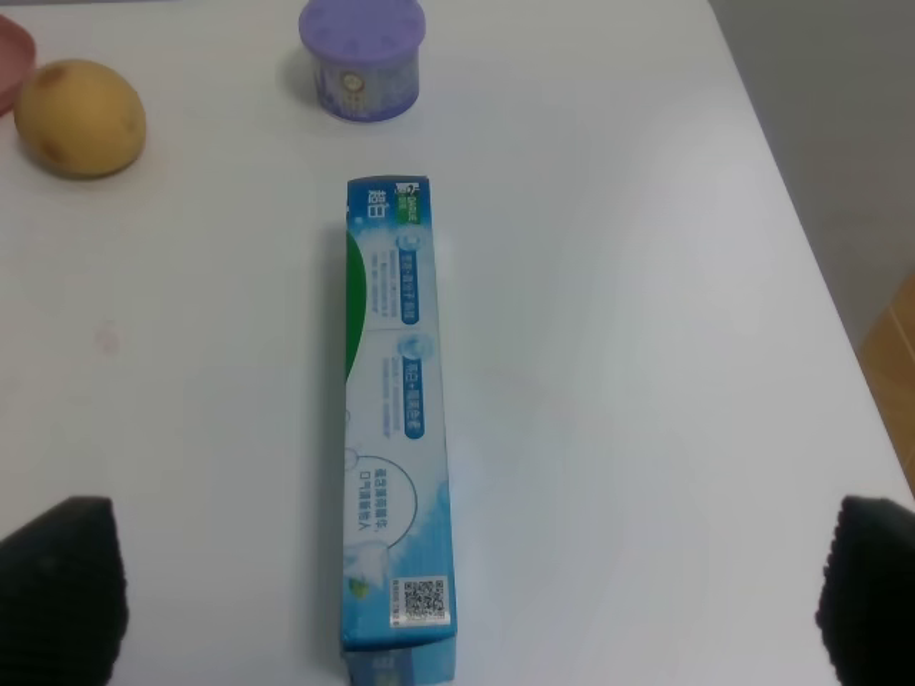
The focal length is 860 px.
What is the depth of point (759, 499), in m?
0.381
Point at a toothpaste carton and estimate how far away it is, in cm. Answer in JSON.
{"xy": [393, 430], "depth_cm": 33.9}
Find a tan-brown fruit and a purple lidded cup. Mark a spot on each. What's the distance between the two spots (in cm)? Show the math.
Tan-brown fruit: at (79, 117), depth ≈ 46.1 cm
Purple lidded cup: at (365, 59), depth ≈ 48.6 cm
Offset in the image plane ≈ 15.4 cm
Depth offset = 48.6 - 46.1 = 2.5 cm
Total distance = sqrt(offset in the image plane^2 + depth offset^2) = sqrt(15.4^2 + 2.5^2) = 15.6 cm
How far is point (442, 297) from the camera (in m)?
0.451
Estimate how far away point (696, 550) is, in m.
0.366
